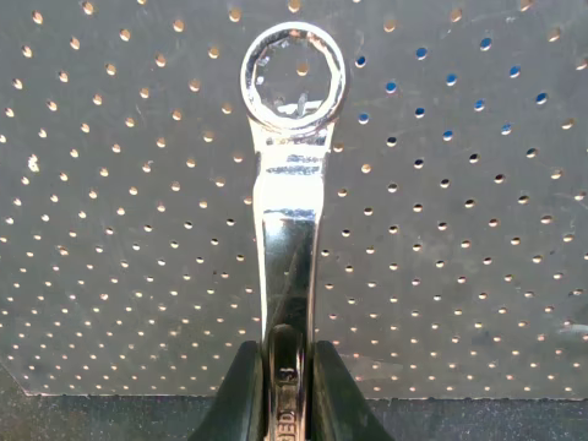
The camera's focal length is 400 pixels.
How distant is the pegboard at [77, 245] from point [183, 65], in cm? Round it. Answer in a sentence. distance from point [183, 65] to the pegboard at [77, 245] is roughly 14 cm
From the camera's point of view, is point [110, 363] or the pegboard at [77, 245] farther away? Answer in a sentence. Depth comparison of the pegboard at [77, 245] and point [110, 363]: the farther is point [110, 363].
How far back from the lens is point [98, 252], in cm? Round it. Answer in a sentence. From where the picture was taken, point [98, 252] is about 25 cm away.
Need depth of point [61, 32] from the camera. [cm] Round it. Answer in a sentence. Point [61, 32] is at a depth of 18 cm.
Given point [360, 299] and point [183, 65], return the one closer to the camera. Answer in a sentence. Between point [360, 299] and point [183, 65], the one more in the foreground is point [183, 65].
Can you tell how far point [199, 110] is from the camera, in cm? Round it. Answer in a sentence. From the look of it, point [199, 110] is 19 cm from the camera.
